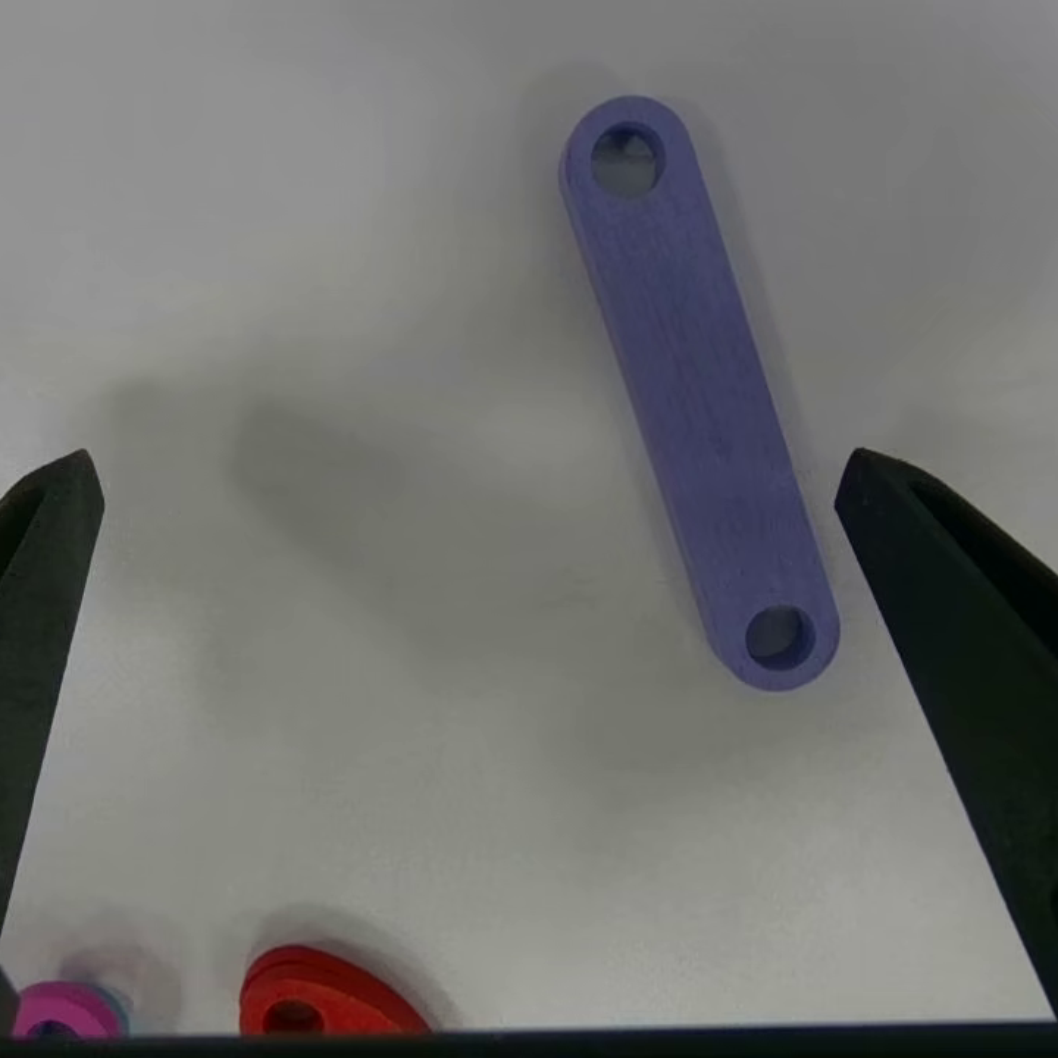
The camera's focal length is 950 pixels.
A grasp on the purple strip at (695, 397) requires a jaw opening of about 19 mm.
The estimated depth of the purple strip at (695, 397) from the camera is 133 mm.
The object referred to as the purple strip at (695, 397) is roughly 87 mm long.
